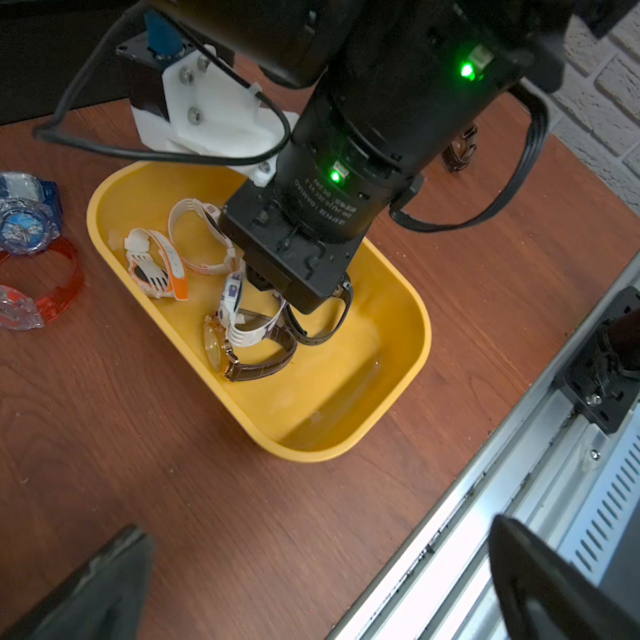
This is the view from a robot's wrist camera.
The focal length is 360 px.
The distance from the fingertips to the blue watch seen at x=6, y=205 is 28.6 centimetres.
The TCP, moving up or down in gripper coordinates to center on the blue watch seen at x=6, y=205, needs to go 4.7 centimetres up.
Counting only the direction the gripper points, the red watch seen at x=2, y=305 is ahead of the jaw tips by 15.3 centimetres.
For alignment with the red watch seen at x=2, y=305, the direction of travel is left.
